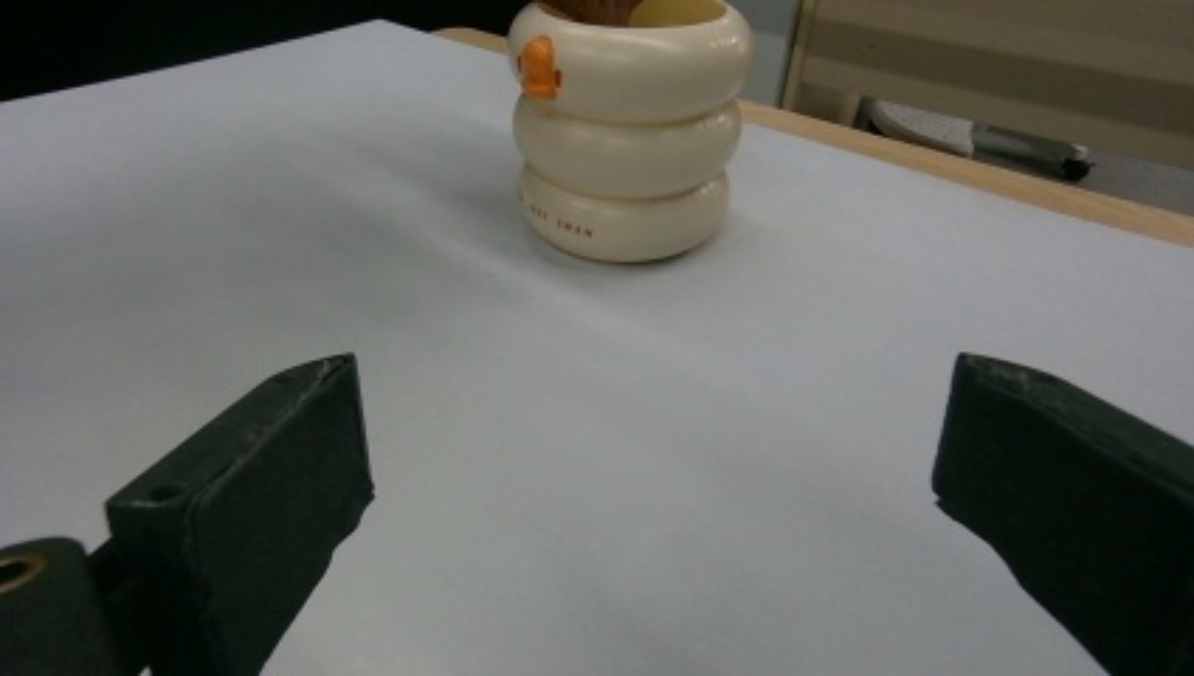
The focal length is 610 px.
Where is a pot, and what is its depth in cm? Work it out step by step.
Position in the image: (629, 133)
Endpoints: (513, 132), (739, 132)
Span in pixels = 739 − 513 = 226 px
True span ≈ 9.6 cm
Depth = focal length × true span ÷ span in pixels = 610 × 9.6 ÷ 226 = 25.9 cm
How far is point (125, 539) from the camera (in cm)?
5.6
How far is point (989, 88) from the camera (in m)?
1.176
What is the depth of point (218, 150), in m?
0.367
